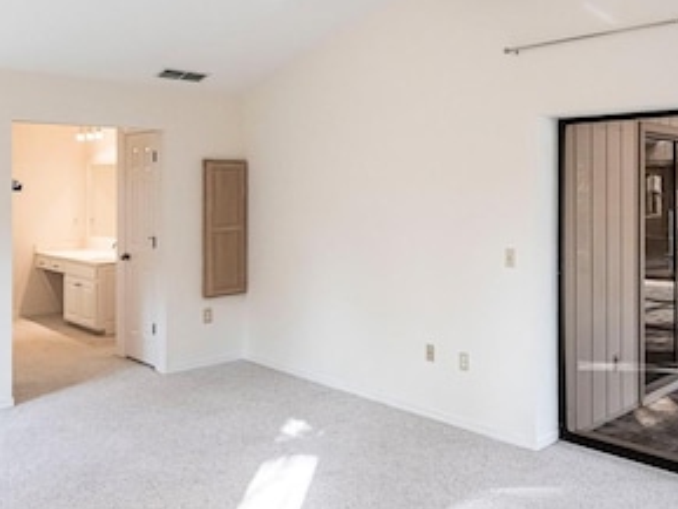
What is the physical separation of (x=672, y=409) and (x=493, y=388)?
1.24 metres

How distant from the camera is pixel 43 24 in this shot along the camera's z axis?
4775 mm

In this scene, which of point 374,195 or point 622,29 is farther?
point 374,195

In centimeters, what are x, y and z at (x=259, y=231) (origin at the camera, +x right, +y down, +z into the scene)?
(-67, -22, 653)

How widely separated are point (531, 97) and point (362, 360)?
2434mm

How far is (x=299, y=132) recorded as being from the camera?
5982 millimetres

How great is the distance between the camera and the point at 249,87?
6483 millimetres

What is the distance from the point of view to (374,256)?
17.4 ft

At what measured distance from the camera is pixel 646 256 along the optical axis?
448 centimetres

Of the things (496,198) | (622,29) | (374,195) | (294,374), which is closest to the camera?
(622,29)

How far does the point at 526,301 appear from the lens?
4.23 m

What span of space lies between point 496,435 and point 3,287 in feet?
12.2

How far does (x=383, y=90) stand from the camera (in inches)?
202

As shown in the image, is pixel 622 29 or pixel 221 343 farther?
pixel 221 343

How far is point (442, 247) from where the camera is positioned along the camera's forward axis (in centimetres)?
475

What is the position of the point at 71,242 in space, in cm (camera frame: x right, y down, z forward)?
(-318, -17, 939)

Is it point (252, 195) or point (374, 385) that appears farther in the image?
point (252, 195)

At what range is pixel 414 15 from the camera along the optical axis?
4841mm

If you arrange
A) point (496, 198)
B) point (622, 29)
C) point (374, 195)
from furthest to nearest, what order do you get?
1. point (374, 195)
2. point (496, 198)
3. point (622, 29)

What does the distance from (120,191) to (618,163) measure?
185 inches

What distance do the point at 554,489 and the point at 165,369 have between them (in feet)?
12.4

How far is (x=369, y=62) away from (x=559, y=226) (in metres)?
1.96

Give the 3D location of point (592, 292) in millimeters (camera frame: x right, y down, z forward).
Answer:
(1650, 247, 4415)
